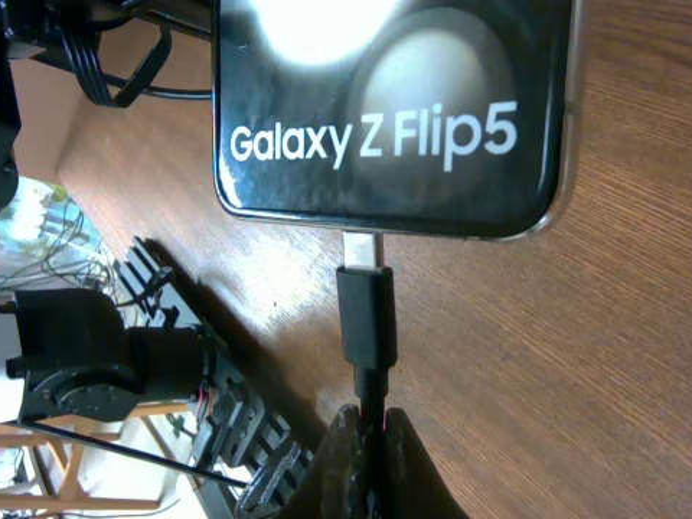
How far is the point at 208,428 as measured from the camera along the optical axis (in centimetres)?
39.3

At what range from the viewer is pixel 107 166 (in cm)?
67.5

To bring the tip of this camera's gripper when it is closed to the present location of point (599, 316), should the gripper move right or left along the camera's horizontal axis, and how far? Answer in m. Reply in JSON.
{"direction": "right", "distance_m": 0.135}

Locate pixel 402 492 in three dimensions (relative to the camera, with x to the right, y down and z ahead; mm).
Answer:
(7, 30, 60)

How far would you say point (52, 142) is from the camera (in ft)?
2.581

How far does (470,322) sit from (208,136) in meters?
0.368

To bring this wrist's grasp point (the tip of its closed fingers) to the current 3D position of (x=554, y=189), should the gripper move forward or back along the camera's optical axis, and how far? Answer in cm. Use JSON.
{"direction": "back", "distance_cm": 3.4}

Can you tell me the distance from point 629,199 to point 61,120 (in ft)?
2.728

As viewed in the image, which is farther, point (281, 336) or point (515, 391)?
point (281, 336)

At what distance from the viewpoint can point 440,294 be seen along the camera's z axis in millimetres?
316

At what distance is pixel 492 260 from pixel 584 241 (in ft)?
0.186

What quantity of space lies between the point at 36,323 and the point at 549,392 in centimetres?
32.4

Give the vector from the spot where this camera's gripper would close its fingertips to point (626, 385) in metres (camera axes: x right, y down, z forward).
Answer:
(0.143, 0.033, 0.143)

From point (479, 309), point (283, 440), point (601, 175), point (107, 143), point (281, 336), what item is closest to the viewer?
point (601, 175)

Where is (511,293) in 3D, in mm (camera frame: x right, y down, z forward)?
(103, 21, 285)

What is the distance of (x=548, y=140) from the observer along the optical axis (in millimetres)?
60

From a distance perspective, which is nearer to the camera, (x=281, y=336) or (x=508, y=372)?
(x=508, y=372)

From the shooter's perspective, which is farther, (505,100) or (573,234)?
(573,234)

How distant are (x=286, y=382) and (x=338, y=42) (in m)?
0.352

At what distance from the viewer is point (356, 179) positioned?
0.255 feet

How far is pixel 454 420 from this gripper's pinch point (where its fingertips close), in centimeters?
22.2

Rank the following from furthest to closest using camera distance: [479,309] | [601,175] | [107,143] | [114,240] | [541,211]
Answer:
[107,143] > [114,240] > [479,309] > [601,175] > [541,211]

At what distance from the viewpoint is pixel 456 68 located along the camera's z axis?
67 millimetres

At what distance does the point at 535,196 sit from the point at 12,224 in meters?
2.721

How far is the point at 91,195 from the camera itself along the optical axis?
2.284ft

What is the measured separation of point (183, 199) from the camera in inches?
21.19

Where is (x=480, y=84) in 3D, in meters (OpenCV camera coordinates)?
(0.019, -0.025, 0.065)
